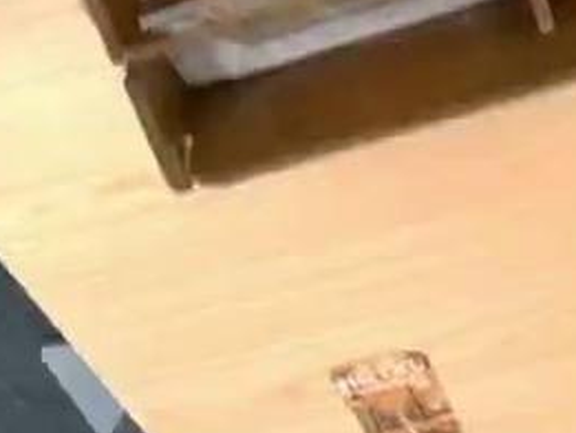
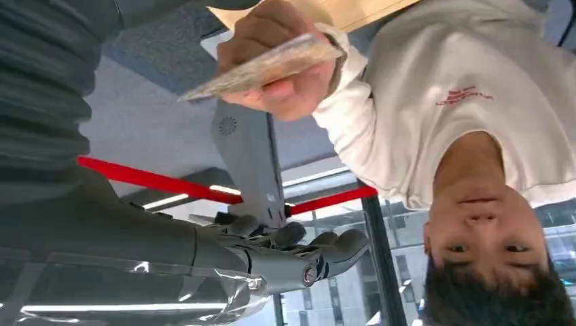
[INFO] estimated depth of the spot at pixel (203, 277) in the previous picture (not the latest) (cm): 47.2
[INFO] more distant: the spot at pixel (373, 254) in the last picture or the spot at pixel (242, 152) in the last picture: spot at pixel (373, 254) in the last picture
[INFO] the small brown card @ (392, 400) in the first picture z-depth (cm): 53.5
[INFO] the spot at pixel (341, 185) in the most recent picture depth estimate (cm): 413.8
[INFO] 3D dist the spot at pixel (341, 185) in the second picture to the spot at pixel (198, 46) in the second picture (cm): 300.7
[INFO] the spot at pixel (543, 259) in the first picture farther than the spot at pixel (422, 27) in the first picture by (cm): 19.0
